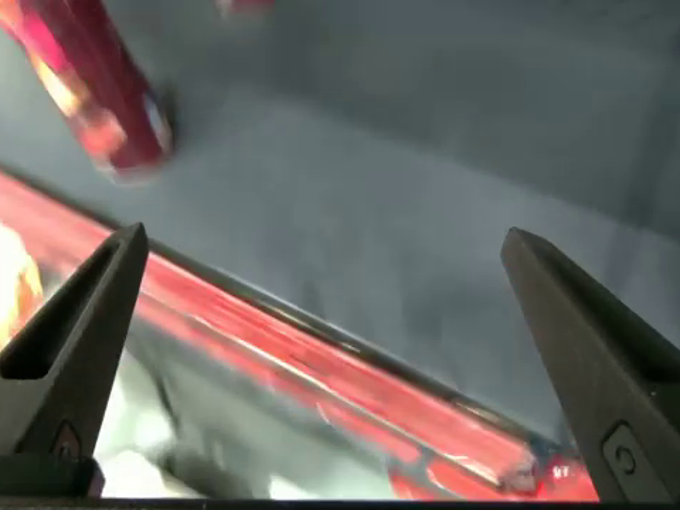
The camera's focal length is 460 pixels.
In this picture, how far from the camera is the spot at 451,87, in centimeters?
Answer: roughly 35.8 centimeters
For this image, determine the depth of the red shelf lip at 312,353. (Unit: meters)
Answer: roughly 0.287 meters
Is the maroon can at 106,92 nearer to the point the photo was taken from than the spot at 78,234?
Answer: yes
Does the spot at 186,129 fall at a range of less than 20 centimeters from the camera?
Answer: no
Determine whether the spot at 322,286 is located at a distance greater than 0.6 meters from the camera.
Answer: no
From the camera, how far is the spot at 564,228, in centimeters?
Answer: roughly 30.8 centimeters
